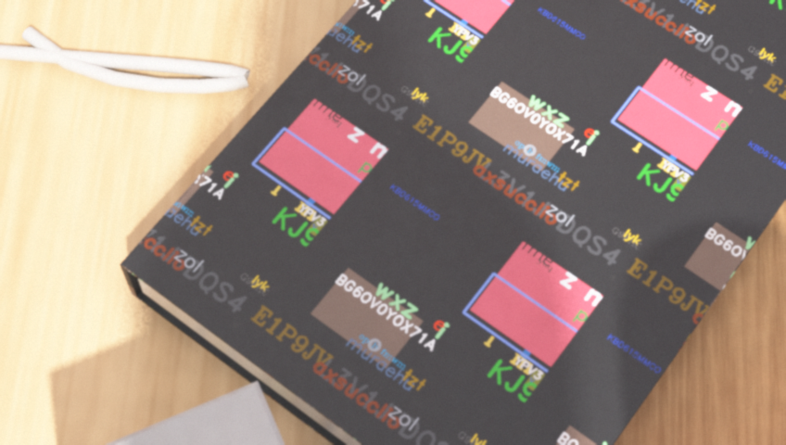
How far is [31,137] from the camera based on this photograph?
398 mm

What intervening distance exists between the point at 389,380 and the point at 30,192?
11.6 centimetres

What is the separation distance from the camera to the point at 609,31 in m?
0.391

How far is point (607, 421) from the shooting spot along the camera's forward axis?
0.347m

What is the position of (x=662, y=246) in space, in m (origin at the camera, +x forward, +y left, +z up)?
(0.366, -0.069, -0.006)

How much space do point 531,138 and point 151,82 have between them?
0.354ft

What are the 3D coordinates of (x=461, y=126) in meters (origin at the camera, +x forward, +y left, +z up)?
(0.378, -0.018, 0.025)

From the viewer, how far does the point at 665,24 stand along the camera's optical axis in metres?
0.392

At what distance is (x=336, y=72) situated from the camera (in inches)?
15.09

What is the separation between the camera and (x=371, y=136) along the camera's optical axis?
37.6cm

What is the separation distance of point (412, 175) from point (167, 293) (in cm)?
6.9

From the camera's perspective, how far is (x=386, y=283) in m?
0.360

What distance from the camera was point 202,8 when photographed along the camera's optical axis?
416 mm

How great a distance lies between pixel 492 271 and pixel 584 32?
0.245 ft

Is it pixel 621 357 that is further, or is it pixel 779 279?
pixel 779 279

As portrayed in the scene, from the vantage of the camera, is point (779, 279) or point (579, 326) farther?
point (779, 279)

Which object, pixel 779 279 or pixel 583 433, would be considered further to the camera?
pixel 779 279

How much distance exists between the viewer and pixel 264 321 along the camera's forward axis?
0.355 m

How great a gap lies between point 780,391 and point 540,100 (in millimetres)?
99

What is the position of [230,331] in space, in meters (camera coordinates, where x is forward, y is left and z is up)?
(0.354, 0.040, -0.027)

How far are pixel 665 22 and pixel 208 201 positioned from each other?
13.3 centimetres
